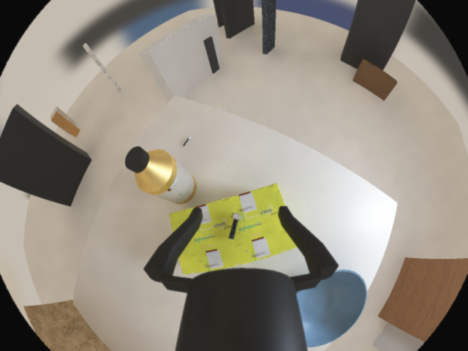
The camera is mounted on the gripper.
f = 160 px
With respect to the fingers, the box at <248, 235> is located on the right.
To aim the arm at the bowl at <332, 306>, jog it 17.7 cm to the right and 20.0 cm down.
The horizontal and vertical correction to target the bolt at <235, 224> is 0.5 cm to the left and 3.7 cm down.
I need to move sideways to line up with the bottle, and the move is 9.8 cm to the left.
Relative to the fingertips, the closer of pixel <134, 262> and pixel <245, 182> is pixel <245, 182>.
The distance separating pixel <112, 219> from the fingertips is 33.3 cm.
